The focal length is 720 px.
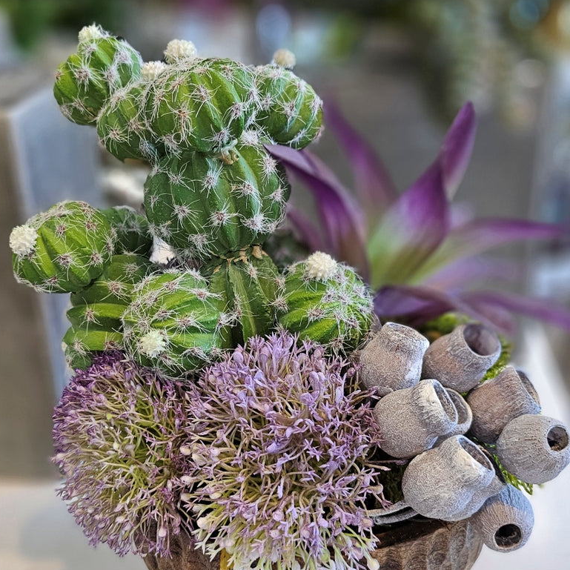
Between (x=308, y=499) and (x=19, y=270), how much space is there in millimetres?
161

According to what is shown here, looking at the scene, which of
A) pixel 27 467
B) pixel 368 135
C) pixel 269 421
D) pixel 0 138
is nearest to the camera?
pixel 269 421

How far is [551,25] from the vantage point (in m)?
0.78

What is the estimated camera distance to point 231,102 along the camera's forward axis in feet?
0.95

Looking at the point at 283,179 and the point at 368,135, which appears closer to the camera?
the point at 283,179

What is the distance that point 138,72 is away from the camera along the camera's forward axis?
338 mm

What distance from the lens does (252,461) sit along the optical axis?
0.98ft

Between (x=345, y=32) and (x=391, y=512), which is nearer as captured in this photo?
(x=391, y=512)

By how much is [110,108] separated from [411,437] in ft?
0.62

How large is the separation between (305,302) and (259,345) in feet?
0.10

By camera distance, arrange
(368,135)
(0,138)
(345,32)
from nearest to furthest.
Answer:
(0,138) < (368,135) < (345,32)

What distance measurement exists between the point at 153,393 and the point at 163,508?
5 centimetres

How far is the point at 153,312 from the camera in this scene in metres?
0.30

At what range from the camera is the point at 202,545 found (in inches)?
11.7

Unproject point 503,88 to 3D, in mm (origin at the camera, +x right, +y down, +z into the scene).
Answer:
(199, -179, 673)

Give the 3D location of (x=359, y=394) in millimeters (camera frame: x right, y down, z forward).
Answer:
(32, 48, 314)

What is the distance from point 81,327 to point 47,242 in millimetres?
46

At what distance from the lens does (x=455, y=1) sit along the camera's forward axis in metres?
0.69

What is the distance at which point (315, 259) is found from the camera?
1.09 feet

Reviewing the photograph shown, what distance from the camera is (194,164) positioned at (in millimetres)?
309

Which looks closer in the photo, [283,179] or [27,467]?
[283,179]

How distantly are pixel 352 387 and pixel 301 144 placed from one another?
0.38 ft

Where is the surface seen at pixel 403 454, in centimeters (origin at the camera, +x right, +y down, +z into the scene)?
(5, 7, 31)
